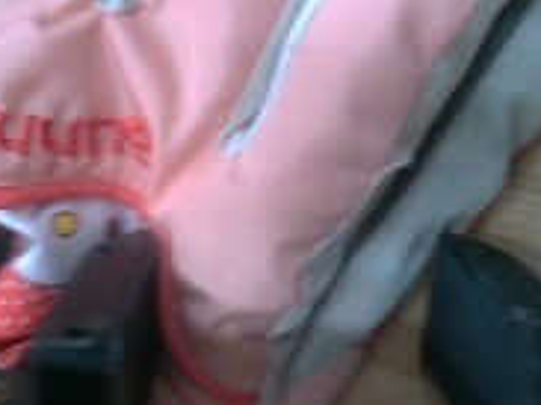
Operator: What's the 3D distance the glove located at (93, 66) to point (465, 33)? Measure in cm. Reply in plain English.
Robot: The distance separating the glove located at (93, 66) and point (465, 33) is roughly 5.4 centimetres.
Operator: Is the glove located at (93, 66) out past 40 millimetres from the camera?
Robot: Yes
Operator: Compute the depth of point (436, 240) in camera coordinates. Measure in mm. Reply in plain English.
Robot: The distance between the lens and point (436, 240) is 93 millimetres.
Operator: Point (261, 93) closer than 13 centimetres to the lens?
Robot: Yes
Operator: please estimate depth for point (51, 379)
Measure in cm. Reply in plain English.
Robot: The camera sees point (51, 379) at a depth of 6.7 centimetres.
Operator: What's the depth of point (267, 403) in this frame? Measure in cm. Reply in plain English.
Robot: Point (267, 403) is at a depth of 9.2 centimetres.
